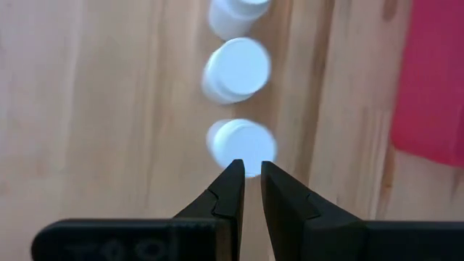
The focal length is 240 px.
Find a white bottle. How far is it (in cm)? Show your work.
Pixel: (237, 69)
Endpoints: (218, 49), (252, 94)
Size in the image = sqrt((252 - 218)**2 + (94 - 49)**2) = 56 px
Real size ~ 3.5 cm
Depth = focal length * real size / size in the image = 240 * 3.5 / 56 = 15.0 cm
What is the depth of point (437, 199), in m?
0.275
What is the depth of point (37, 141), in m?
0.187
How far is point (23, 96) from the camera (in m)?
0.183
